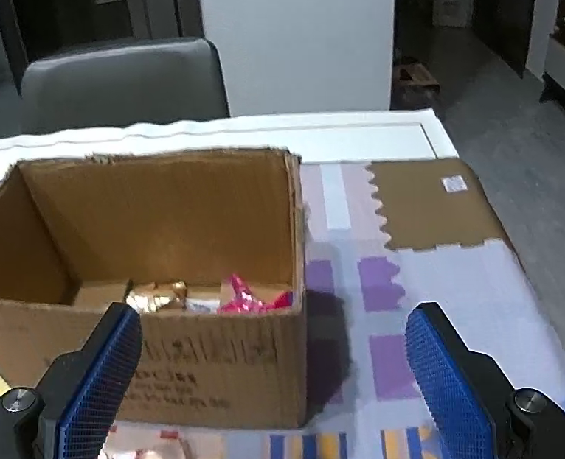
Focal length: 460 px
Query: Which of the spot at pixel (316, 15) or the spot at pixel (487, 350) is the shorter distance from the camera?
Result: the spot at pixel (487, 350)
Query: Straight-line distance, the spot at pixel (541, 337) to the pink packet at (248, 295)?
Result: 25.7cm
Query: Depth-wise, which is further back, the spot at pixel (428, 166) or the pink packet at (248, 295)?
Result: the spot at pixel (428, 166)
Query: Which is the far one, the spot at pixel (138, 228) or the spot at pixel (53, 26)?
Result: the spot at pixel (53, 26)
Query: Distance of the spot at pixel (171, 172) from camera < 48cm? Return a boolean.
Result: true
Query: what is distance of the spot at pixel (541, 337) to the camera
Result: 34.8cm
